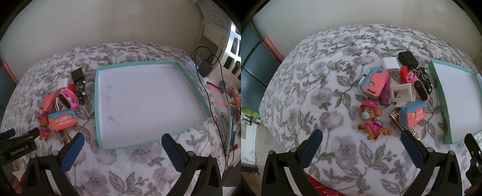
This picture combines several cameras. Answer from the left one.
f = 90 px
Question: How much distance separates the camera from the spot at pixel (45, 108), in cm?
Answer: 19.6cm.

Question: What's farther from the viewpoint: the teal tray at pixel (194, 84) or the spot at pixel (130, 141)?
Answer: The teal tray at pixel (194, 84).

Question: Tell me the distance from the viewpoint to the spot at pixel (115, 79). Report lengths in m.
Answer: 0.266m.

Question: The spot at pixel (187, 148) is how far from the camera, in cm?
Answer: 15.9cm.

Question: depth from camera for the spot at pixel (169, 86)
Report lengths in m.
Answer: 0.245m.

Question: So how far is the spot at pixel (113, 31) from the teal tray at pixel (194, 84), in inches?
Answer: 18.9in.

